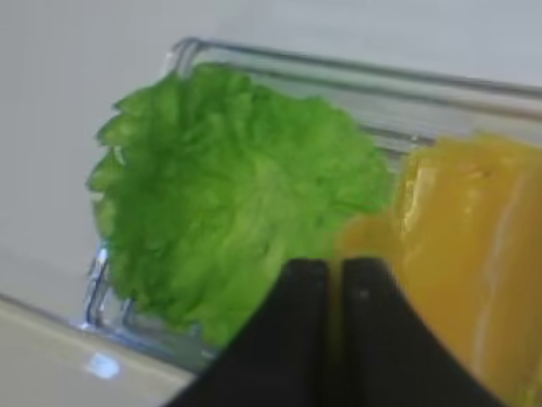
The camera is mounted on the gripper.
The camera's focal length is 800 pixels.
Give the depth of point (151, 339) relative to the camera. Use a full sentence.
Relative to the camera, point (151, 339) sits at a depth of 35.5 cm.
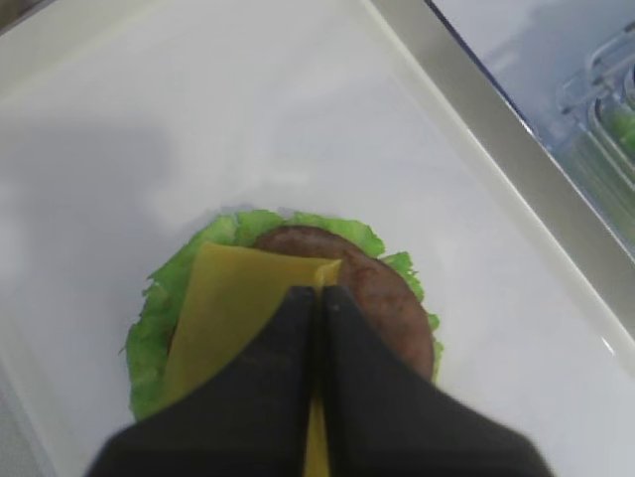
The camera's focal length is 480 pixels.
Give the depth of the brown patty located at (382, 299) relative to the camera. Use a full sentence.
Relative to the camera, the brown patty located at (382, 299) sits at a depth of 16.8 cm.
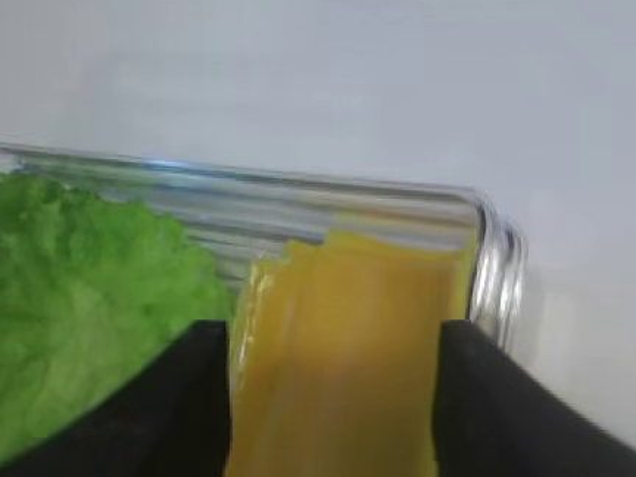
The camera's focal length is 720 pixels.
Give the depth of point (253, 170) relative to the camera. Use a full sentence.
Relative to the camera, point (253, 170) sits at a depth of 28.1 cm.
